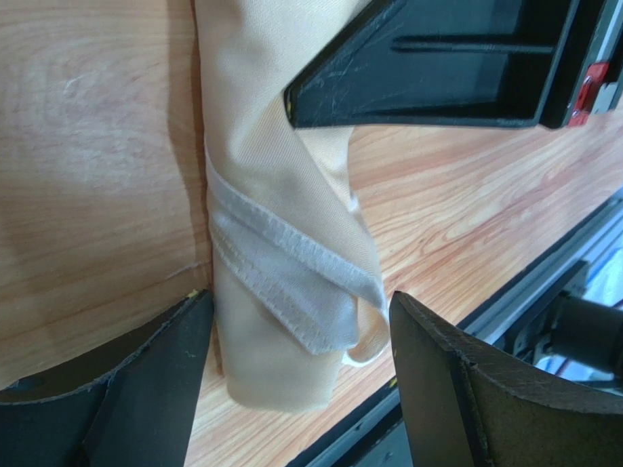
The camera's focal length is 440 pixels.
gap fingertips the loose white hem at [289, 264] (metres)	0.015
